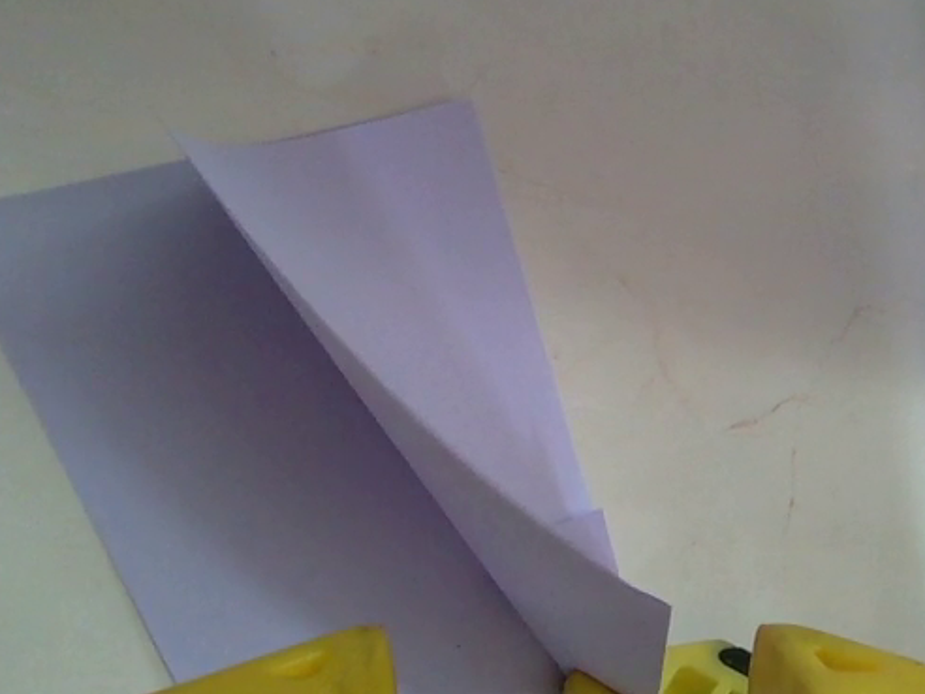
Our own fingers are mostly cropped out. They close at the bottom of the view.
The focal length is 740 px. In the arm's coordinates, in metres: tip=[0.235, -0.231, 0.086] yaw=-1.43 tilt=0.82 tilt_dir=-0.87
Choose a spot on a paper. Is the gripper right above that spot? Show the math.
Paper: pixel (277, 506)
Going straight down, the gripper lands at: (329, 553)
Gap right in the image ~ -0.010 m
Gap up in the image ~ 0.012 m
Image right, in the arm's axes = (cos(yaw), sin(yaw)) = (cos(-1.43), sin(-1.43)) = (0.140, -0.990)
Image up, in the arm's axes = (-sin(yaw), cos(yaw)) = (0.990, 0.140)
Move = gap right * image right + gap up * image up = -0.010 * (0.140, -0.990) + 0.012 * (0.990, 0.140) = (0.010, 0.012) m
Target = tip + move = (0.235, -0.231) + (0.010, 0.012) = (0.245, -0.219) m
Length of the move = sqrt(0.010**2 + 0.012**2) = 0.016 m
Lined up (within 0.02 m)? 0.016 < 0.02, so yes
